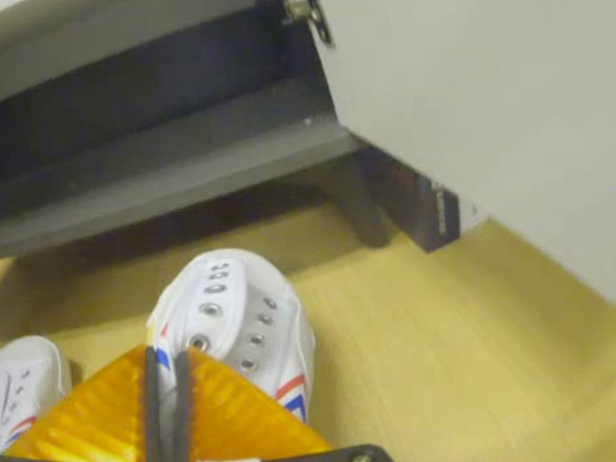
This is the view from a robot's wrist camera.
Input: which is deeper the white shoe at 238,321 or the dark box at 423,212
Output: The farther one is the dark box.
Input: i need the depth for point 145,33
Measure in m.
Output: It's roughly 0.446 meters from the lens.
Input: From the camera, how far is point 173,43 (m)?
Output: About 0.462 meters.
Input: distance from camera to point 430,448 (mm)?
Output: I'd say 207 millimeters.
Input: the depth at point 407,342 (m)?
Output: 0.279 meters, roughly.
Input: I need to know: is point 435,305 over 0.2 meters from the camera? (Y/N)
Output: Y
